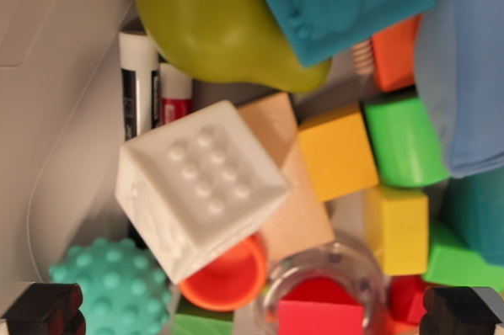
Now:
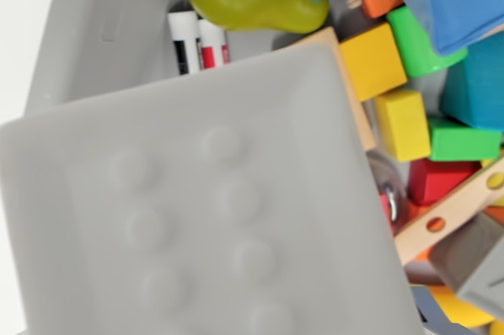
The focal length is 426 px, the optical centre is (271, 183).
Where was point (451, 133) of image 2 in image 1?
[454, 254]
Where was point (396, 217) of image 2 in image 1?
[368, 325]
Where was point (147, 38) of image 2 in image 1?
[85, 62]
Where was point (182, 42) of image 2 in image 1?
[133, 73]
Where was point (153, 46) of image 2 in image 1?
[95, 72]
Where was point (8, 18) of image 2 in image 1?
out of view
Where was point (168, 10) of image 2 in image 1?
[120, 28]
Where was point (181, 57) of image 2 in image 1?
[128, 91]
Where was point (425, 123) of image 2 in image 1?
[425, 235]
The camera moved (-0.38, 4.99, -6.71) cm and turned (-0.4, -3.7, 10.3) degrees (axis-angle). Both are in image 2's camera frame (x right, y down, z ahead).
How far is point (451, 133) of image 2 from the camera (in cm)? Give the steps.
Same point in image 1: (454, 254)
Lens distortion: small
With the camera's turn undone = (454, 254) rotated by (0.4, 3.7, -10.3) degrees = (497, 216)
Shift in y = 216 - 133 = 83 px
Pixels from centre = 216 - 183 = 33 px
Depth = (focal length * move down - pixels from centre * move ahead) / shift = (426 * 4.99 - 33 * (-6.71)) / 83 = (2125.74 - (-221.43)) / 83 = 2347.17 / 83 = 28.3 cm
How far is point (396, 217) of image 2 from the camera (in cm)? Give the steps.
Same point in image 1: (368, 325)
Lens distortion: small
With the camera's turn undone = (368, 325) rotated by (0.4, 3.7, -10.3) degrees = (421, 302)
Shift in y = 302 - 217 = 85 px
Pixels from centre = 302 - 183 = 119 px
Depth = (focal length * move down - pixels from centre * move ahead) / shift = (426 * 4.99 - 119 * (-6.71)) / 85 = (2125.74 - (-798.49)) / 85 = 2924.23 / 85 = 34.4 cm
